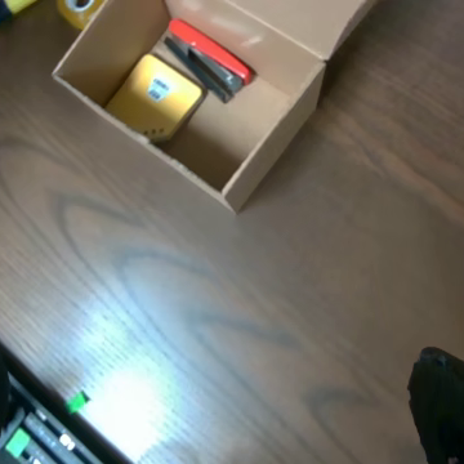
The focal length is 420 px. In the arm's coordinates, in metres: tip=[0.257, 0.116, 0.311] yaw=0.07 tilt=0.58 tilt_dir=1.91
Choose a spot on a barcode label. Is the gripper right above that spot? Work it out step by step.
Barcode label: pixel (160, 89)
Where the gripper would land: (261, 307)
Gap right in the image ≈ -0.101 m
Gap up in the image ≈ 0.223 m
Image right, in the arm's axes = (cos(yaw), sin(yaw)) = (cos(0.07), sin(0.07)) = (0.998, 0.070)
Image up, in the arm's axes = (-sin(yaw), cos(yaw)) = (-0.070, 0.998)
Move = gap right · image right + gap up · image up = -0.101 · (0.998, 0.070) + 0.223 · (-0.070, 0.998) = (-0.116, 0.215) m
Goal = tip + move = (0.257, 0.116) + (-0.116, 0.215) = (0.141, 0.331) m
Distance to move = √((-0.116)² + 0.215²) = 0.244 m
Lined up (within 0.02 m)? 0.244 ≥ 0.02, so no
